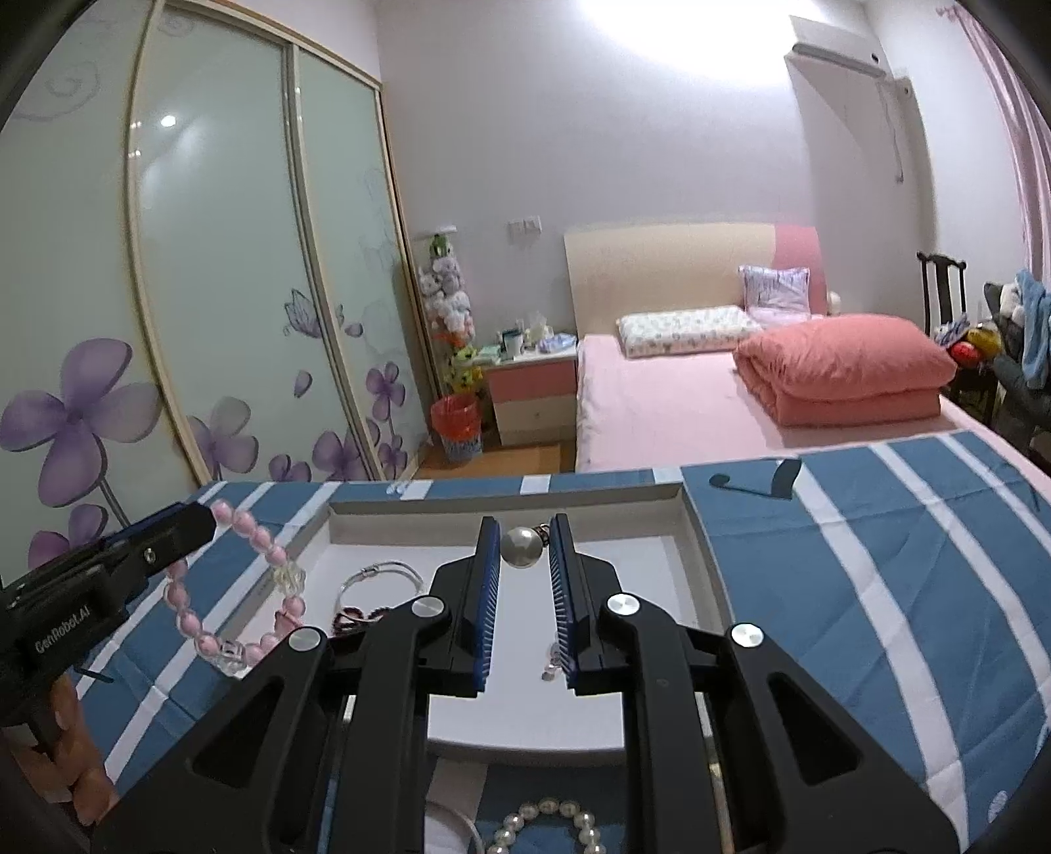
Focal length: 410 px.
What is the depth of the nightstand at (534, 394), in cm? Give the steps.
Actual size ≈ 46.3 cm
Endpoints: (529, 352), (540, 442)
Size in the image = √((540 − 529)² + (442 − 352)²) = 91 px
Distance from the camera = focal length × actual size / size in the image = 410 × 46.3 / 91 = 208.6 cm
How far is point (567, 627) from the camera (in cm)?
7.3
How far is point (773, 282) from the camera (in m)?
1.712
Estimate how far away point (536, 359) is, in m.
1.910
